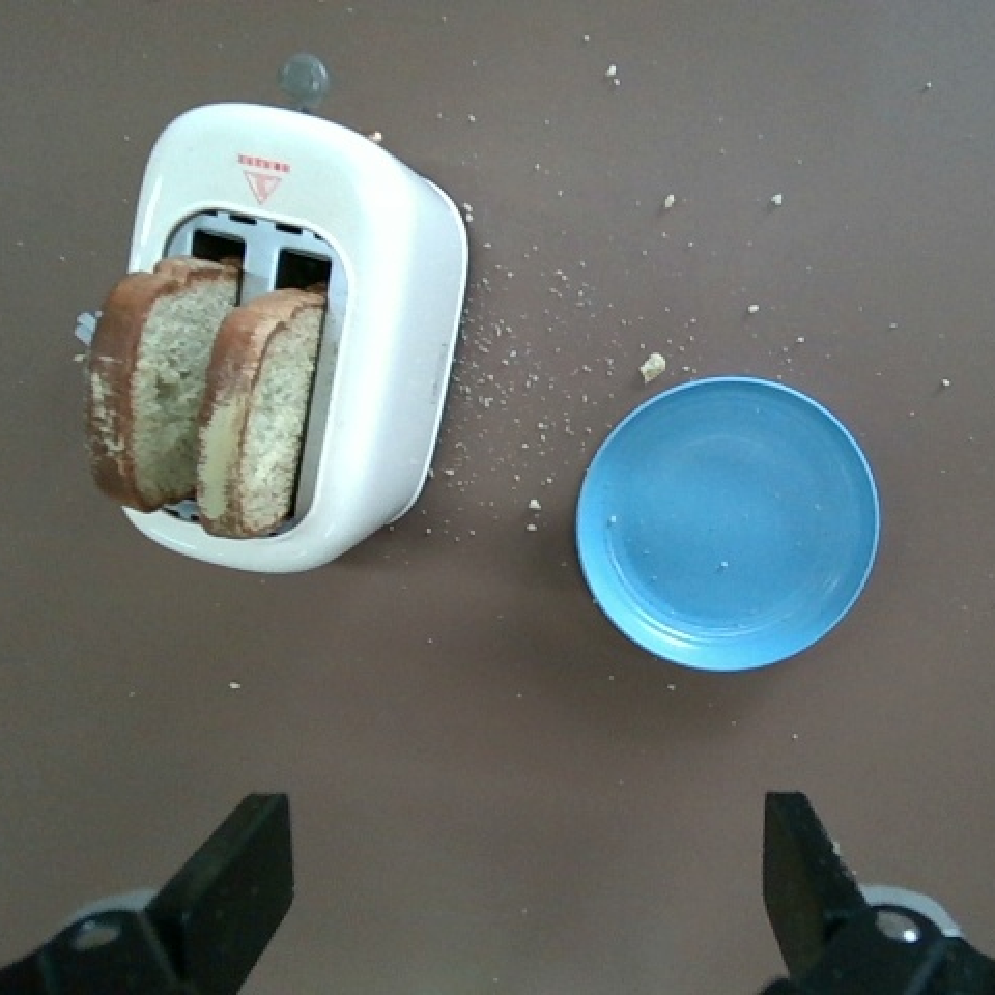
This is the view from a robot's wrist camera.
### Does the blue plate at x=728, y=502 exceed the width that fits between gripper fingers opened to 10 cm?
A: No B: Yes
B

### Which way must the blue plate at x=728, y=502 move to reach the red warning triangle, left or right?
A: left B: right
A

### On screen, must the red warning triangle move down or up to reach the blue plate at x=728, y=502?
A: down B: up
A

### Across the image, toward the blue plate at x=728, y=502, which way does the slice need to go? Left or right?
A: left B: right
B

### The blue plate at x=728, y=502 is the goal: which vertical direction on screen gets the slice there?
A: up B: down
B

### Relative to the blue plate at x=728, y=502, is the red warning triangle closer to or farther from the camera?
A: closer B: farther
A

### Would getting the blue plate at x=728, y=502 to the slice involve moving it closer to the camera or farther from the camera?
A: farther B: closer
B

